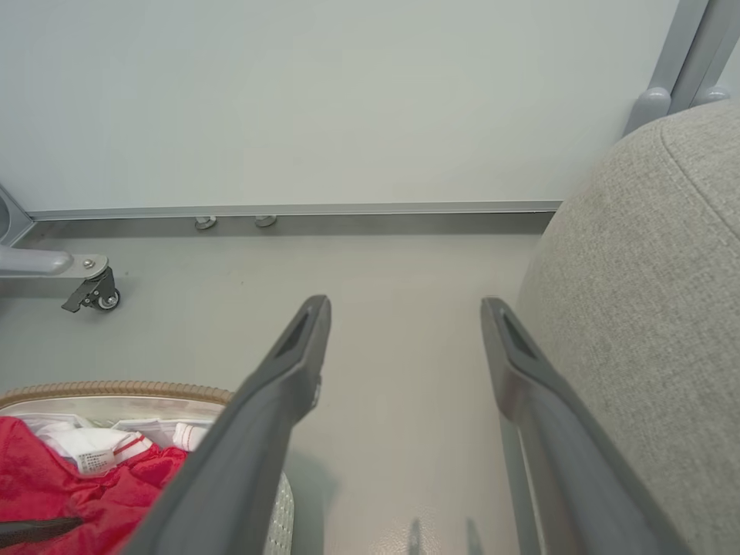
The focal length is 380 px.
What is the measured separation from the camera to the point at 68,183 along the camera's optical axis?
59.1 centimetres

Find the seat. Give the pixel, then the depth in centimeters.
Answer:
[708,308], 12.6 centimeters

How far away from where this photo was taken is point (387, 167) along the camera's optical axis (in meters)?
0.51

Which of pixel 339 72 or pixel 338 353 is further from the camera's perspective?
pixel 338 353

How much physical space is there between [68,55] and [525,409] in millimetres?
607

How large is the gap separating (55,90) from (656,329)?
26.14 inches

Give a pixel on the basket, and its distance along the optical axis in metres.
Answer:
(107, 389), 0.323 metres

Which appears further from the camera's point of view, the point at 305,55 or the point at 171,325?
the point at 171,325

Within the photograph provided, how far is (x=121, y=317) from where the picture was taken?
0.57 metres

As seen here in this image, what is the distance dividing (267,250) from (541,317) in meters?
0.49

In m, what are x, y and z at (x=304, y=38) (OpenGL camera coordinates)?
(-0.070, 0.257, -0.404)

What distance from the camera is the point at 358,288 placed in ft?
1.81

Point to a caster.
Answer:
(92, 288)

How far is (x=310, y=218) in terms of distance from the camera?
2.216 feet

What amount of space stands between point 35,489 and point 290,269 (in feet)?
1.23

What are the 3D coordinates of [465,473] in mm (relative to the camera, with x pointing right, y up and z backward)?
(96, -197, -370)

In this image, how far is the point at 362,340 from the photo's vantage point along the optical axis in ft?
1.61

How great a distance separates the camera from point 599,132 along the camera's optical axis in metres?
0.44

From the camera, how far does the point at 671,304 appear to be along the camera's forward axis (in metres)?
0.14

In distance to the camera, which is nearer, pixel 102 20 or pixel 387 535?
pixel 387 535
